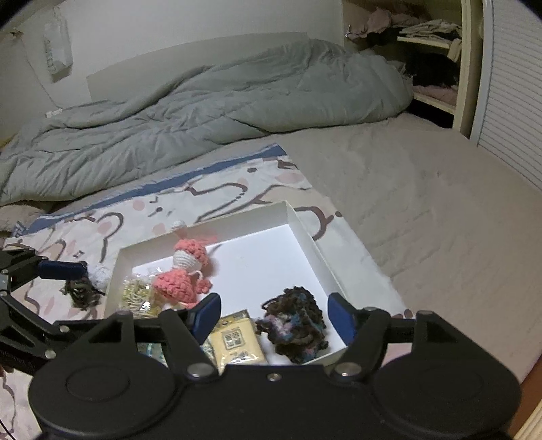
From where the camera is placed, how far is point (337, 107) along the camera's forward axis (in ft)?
2.629

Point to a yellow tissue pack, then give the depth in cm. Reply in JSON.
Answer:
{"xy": [237, 342], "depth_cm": 26.6}

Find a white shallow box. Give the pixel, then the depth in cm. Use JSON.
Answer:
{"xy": [306, 237], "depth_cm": 36.8}

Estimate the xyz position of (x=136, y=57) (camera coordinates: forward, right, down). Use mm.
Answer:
(840, -669, -852)

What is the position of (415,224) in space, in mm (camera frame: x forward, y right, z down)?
(437, 269, -22)

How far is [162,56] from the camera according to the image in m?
0.886

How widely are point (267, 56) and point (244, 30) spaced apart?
0.878 feet

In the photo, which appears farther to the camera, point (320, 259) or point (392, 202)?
point (392, 202)

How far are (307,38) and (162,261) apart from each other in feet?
4.325

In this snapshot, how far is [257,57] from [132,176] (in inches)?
28.37

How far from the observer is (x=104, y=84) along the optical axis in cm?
85.5

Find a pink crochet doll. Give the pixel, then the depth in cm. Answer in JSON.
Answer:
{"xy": [185, 271], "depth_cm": 34.6}

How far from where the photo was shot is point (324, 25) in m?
1.007

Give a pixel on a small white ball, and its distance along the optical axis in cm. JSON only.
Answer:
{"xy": [100, 274], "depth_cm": 35.5}

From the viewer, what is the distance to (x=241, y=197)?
525mm

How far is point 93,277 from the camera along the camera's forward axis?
351 millimetres

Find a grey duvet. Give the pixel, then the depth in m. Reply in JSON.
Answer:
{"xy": [203, 112], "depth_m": 0.739}

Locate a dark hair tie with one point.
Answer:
[81, 291]

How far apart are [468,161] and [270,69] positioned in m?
0.839

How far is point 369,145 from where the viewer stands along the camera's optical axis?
69.3cm

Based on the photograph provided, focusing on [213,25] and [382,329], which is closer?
[382,329]

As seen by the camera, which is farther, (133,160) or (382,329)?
(133,160)

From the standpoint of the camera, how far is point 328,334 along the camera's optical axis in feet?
0.948
